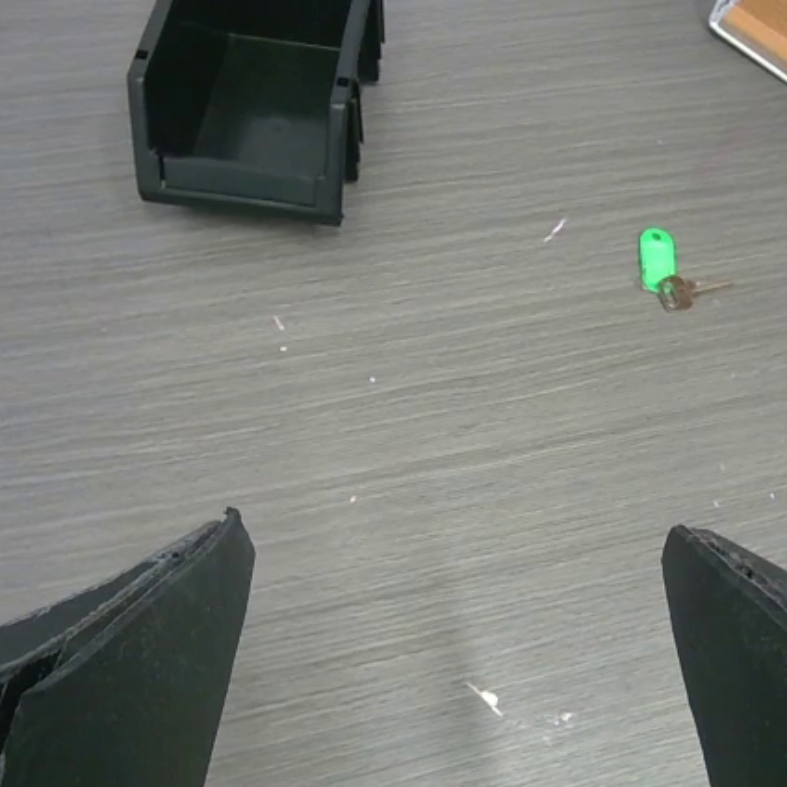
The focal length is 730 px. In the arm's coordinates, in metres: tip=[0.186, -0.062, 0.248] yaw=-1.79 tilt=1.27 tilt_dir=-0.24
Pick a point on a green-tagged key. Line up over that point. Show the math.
Green-tagged key: at (656, 245)
Spot straight below the gripper: (434, 664)
Error right in the picture ≈ 0.139 m
Error up in the picture ≈ 0.260 m
Picture right, in the arm's axes = (cos(yaw), sin(yaw)) = (cos(-1.79), sin(-1.79)) = (-0.217, -0.976)
Picture up, in the arm's axes = (-sin(yaw), cos(yaw)) = (0.976, -0.217)
Move = error right * picture right + error up * picture up = 0.139 * (-0.217, -0.976) + 0.260 * (0.976, -0.217) = (0.224, -0.192) m
Goal = tip + move = (0.186, -0.062) + (0.224, -0.192) = (0.410, -0.254) m
Distance to move = sqrt(0.224^2 + (-0.192)^2) = 0.295 m
Lined up before the move (within 0.02 m)? 0.295 >= 0.02, so no
